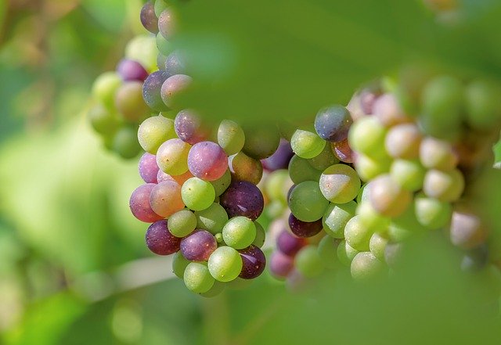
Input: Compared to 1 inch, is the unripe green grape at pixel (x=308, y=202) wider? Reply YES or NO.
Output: NO
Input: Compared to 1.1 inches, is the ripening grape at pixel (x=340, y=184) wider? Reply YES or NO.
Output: NO
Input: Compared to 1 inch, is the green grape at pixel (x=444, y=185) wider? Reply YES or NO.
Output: NO
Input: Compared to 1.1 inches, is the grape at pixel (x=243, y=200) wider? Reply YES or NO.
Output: NO
